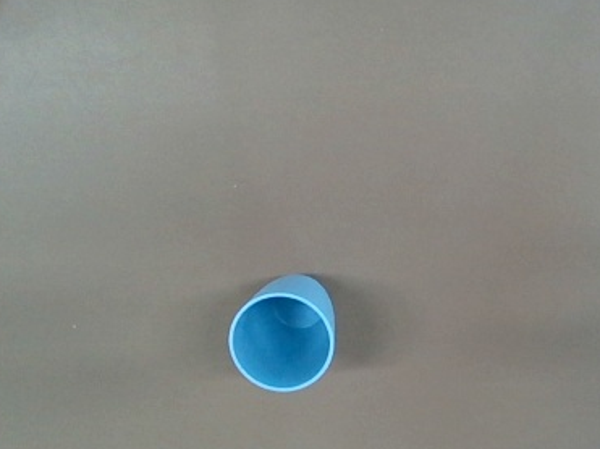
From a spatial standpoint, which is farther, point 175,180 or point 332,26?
point 175,180

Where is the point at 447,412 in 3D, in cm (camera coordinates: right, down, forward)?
(13.9, 17.7, 57.0)

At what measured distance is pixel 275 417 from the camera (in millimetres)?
593

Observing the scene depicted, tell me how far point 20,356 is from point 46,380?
0.108ft

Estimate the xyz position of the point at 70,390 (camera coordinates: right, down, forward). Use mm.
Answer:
(-218, 159, 615)

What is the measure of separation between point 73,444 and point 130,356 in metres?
0.114

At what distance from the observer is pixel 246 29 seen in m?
0.537

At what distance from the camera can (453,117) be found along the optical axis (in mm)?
525

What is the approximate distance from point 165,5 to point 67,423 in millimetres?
401

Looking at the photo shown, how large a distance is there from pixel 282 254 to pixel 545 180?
24.0 centimetres

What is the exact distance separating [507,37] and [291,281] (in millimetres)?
271

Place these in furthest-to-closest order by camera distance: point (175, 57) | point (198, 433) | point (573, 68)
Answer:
point (198, 433) > point (175, 57) > point (573, 68)

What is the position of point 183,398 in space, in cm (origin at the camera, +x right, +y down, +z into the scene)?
(-10.9, 16.6, 60.2)

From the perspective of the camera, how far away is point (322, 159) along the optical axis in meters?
0.546

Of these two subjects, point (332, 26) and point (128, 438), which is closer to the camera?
point (332, 26)

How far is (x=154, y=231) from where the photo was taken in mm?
577

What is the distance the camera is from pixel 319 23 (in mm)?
527

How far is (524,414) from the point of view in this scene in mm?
561

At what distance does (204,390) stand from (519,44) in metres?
0.419

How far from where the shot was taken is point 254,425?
1.960 feet

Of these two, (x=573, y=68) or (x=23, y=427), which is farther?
(x=23, y=427)

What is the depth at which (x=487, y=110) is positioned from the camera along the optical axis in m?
0.520

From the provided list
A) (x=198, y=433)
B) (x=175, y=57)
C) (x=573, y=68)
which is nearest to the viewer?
(x=573, y=68)
